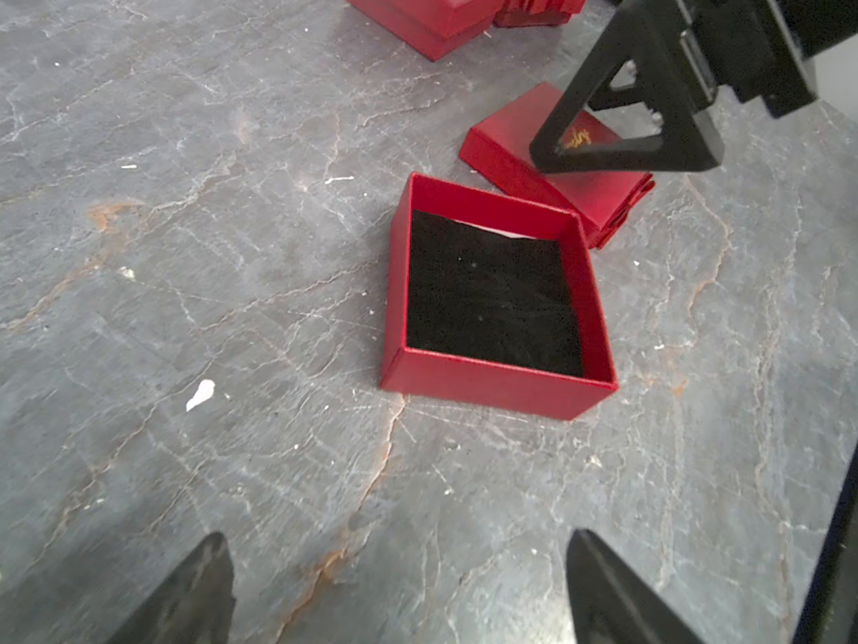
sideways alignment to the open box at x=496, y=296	Right by 4.3 cm.
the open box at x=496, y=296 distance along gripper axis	11.6 cm.
